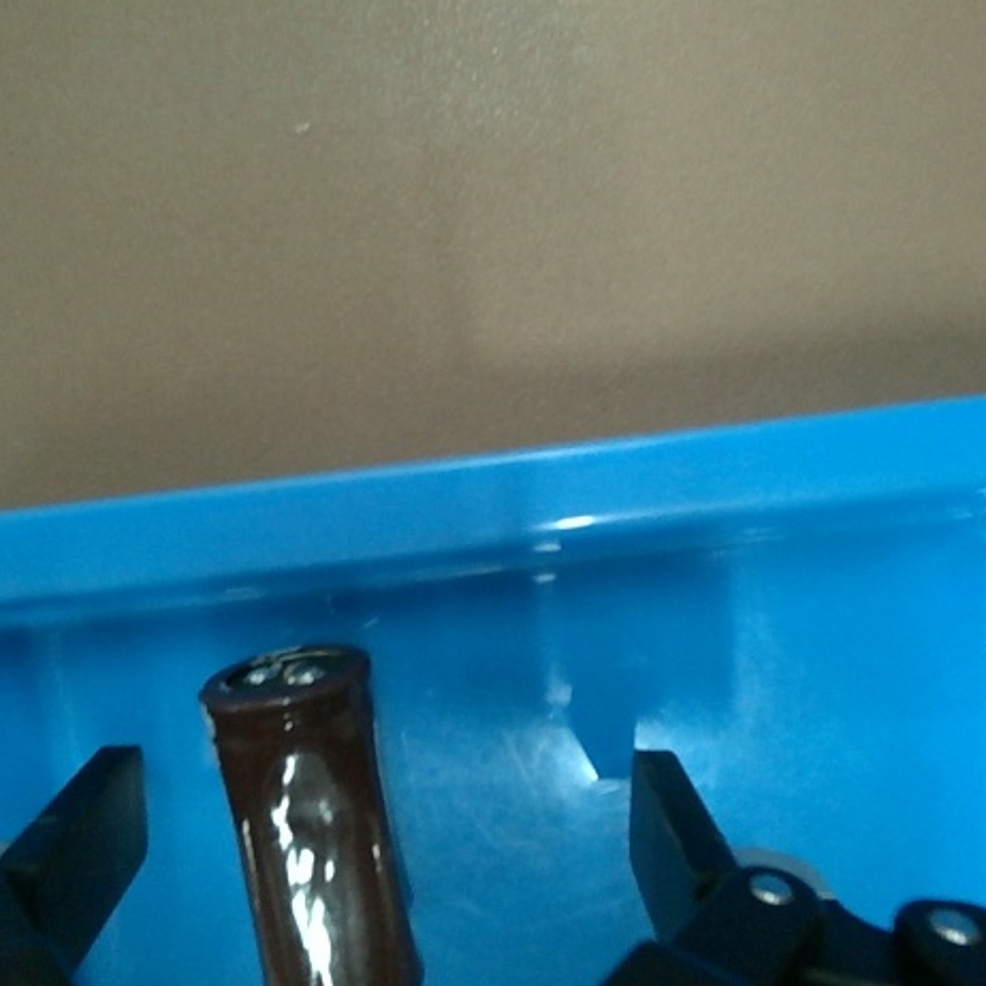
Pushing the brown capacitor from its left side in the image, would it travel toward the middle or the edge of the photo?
the middle
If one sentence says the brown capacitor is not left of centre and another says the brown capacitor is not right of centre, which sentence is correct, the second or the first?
the second
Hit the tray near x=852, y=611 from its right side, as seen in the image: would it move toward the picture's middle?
yes
